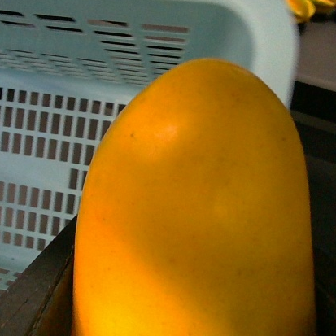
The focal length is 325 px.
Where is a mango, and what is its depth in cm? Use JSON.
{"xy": [197, 206], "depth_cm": 6.1}
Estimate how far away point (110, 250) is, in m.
0.06
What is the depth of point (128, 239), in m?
0.06
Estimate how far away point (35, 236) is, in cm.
35.0
